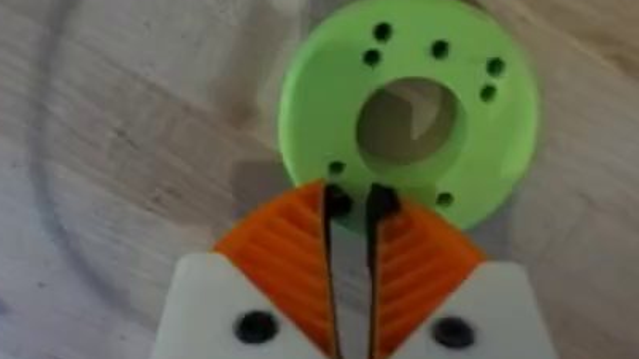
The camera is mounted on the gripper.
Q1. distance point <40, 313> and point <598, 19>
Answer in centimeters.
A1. 24 cm

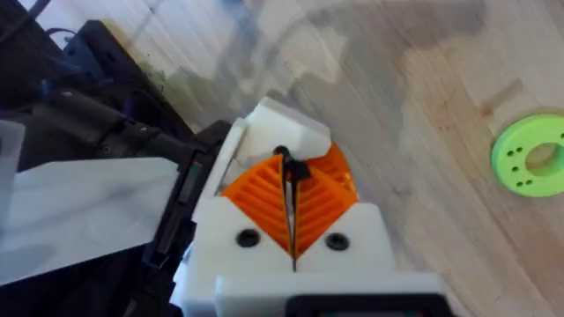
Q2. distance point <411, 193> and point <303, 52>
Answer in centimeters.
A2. 21 cm

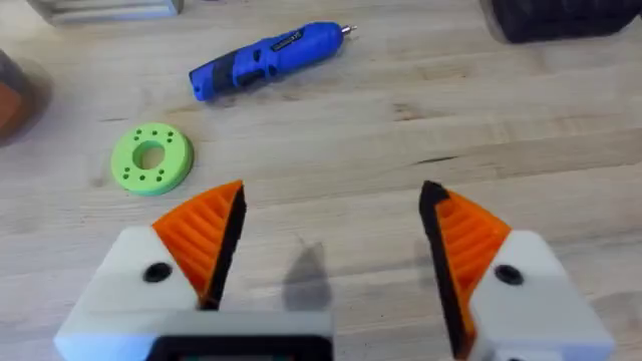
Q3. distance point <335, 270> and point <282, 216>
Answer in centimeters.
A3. 9 cm

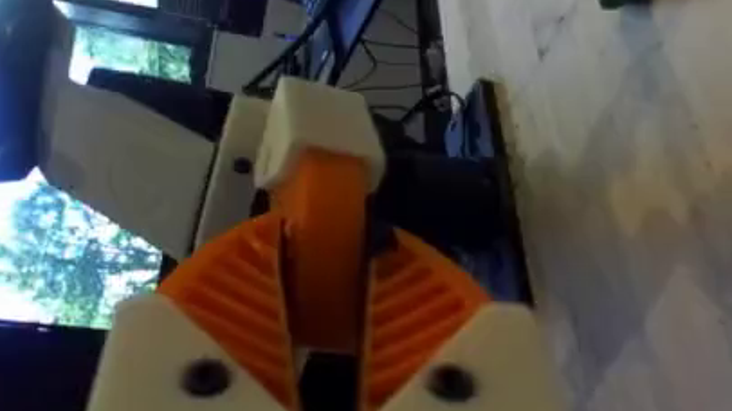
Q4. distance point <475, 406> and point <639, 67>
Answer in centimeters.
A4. 26 cm

